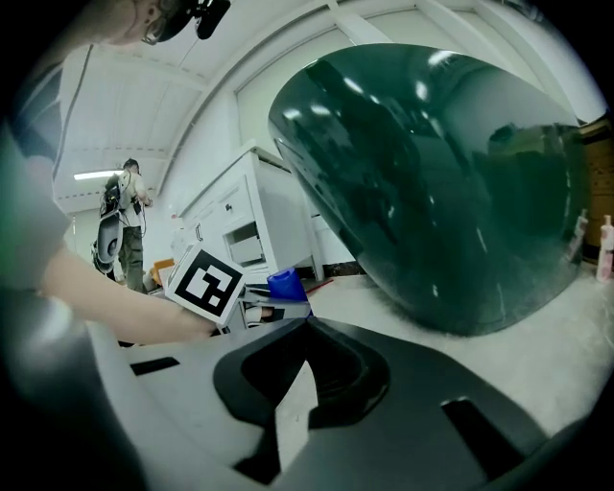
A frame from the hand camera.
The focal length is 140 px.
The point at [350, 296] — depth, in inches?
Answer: Somewhere near 24.5 inches.
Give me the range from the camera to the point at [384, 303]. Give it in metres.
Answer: The point at [384, 303] sits about 0.492 metres away.
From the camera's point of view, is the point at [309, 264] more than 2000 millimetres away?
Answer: No
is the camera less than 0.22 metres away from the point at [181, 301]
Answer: Yes
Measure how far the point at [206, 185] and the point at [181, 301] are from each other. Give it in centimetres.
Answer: Roughly 86.5 centimetres in a straight line.
